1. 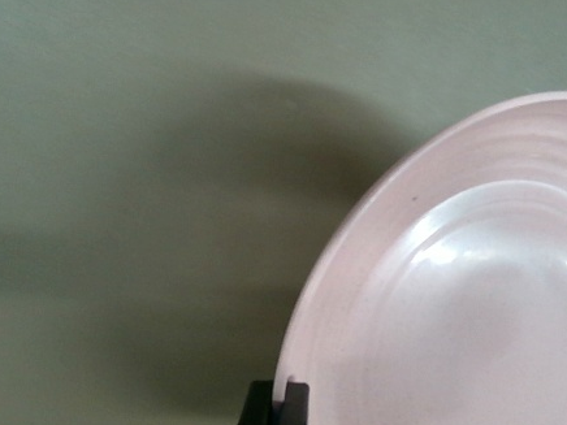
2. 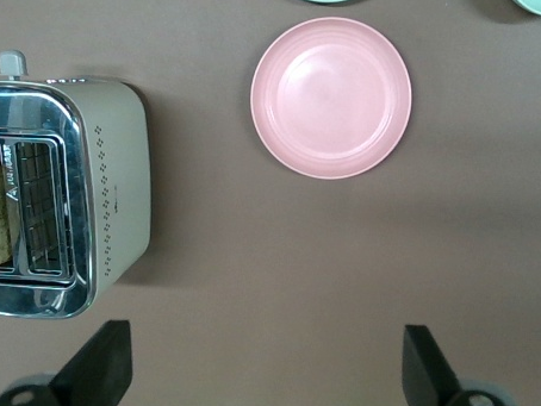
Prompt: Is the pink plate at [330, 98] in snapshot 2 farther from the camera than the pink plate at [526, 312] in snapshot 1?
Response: yes

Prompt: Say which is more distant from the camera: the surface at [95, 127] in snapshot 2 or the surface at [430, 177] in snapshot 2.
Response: the surface at [430, 177] in snapshot 2

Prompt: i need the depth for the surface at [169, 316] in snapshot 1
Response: ~28.7 cm

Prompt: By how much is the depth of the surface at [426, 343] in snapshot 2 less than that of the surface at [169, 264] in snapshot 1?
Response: 14.4 cm

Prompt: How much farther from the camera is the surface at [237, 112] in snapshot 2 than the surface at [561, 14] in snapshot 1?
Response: 32.1 cm

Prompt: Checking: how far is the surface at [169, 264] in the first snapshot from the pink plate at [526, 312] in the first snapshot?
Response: ~18.1 cm

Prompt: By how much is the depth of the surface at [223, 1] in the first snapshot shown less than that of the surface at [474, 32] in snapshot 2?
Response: 28.4 cm

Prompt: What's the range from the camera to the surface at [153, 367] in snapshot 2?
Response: ~72.3 cm

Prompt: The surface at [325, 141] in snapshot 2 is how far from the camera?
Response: ~59.5 cm

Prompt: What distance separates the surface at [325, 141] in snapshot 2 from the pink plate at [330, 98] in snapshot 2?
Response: ~5.5 cm

